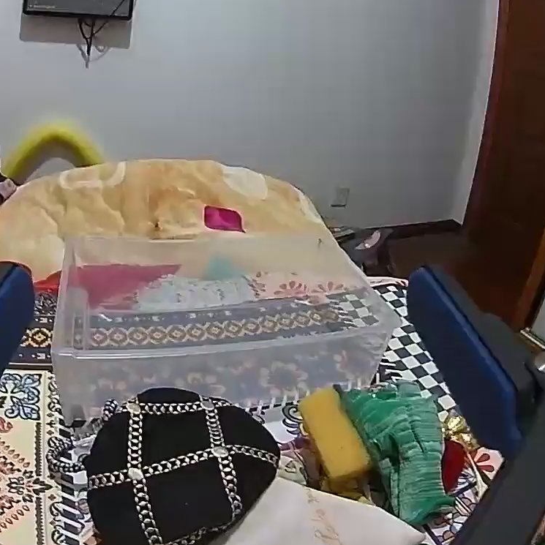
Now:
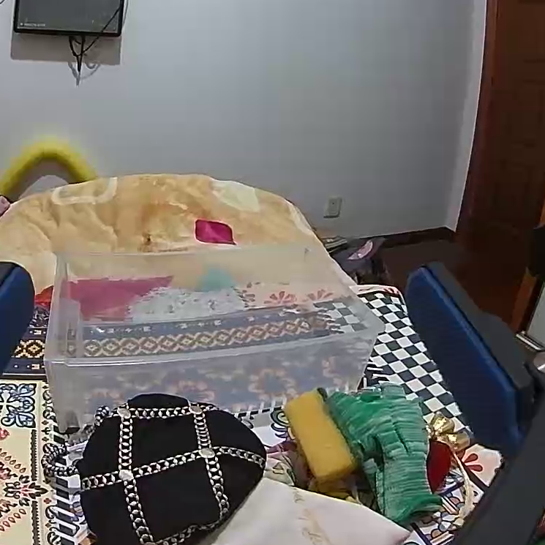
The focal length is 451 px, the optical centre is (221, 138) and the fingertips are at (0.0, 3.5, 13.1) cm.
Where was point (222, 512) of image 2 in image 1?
[234, 513]
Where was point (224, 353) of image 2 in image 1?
[235, 346]
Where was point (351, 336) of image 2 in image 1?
[363, 330]
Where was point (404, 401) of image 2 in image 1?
[419, 399]
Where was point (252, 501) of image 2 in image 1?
[264, 502]
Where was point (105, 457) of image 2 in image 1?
[114, 454]
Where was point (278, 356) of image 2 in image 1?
[289, 350]
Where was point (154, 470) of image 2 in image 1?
[165, 469]
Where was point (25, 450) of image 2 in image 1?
[30, 444]
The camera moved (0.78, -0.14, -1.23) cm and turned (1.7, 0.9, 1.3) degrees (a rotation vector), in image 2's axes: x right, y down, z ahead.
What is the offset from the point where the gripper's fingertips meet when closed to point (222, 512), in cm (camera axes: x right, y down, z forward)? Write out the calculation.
Match in image 1: (234, 513)
Lens distortion: noticeable, but triangulation still works here
Corrected for the turn = (234, 513) rotated by (-1.7, -0.9, -1.3) degrees = (236, 536)
Shift in y = 536 − 512 = 24 px
Pixels from centre = 536 − 138 = 398 px
Depth = (focal length × move down − pixels from centre × move ahead) / shift = (451 × (-0.14) − 398 × (-1.23)) / 24 = (-63.14 − (-489.54)) / 24 = 426.4 / 24 = 17.8 cm
Right of the camera ≈ 0.0 cm
Down from the camera ≈ 19.9 cm
From the fingertips = (right, down, depth) − fingertips = (0.0, 19.9, 17.8) − (0.0, 3.5, 13.1) = (0.0, 16.4, 4.7) cm
Would the fingertips close on that exact spot? no
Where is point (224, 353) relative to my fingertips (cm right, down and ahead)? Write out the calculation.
Match in image 1: (235, 346)
Lens distortion: too large to triangulate
Depth by eye ≈ 28.7 cm
Right of the camera ≈ 0.2 cm
Down from the camera ≈ 14.9 cm
From the fingertips = (right, down, depth) − fingertips = (0.2, 14.9, 28.7) − (0.0, 3.5, 13.1) = (0.2, 11.4, 15.6) cm
Would the fingertips close on that exact spot? no
